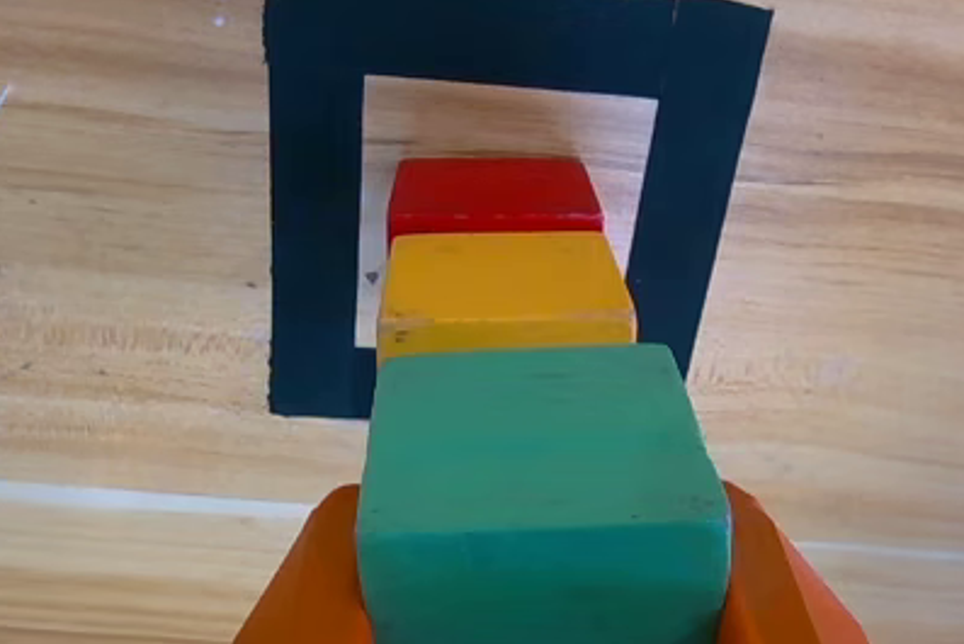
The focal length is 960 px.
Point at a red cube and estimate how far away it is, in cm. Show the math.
Location: (496, 195)
Edge pixels: (390, 202), (594, 190)
Span in pixels = √((594 - 390)² + (202 - 190)²) = 204 px
Physical span ≈ 4.0 cm
Distance from the camera = focal length · physical span / span in pixels = 960 · 4.0 / 204 = 18.8 cm
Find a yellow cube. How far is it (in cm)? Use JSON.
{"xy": [503, 292], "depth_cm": 15.0}
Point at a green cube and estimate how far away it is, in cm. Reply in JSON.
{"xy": [535, 530], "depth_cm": 10.5}
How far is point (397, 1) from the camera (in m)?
0.192
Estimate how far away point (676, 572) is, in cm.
10.8
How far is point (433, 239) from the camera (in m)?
0.171
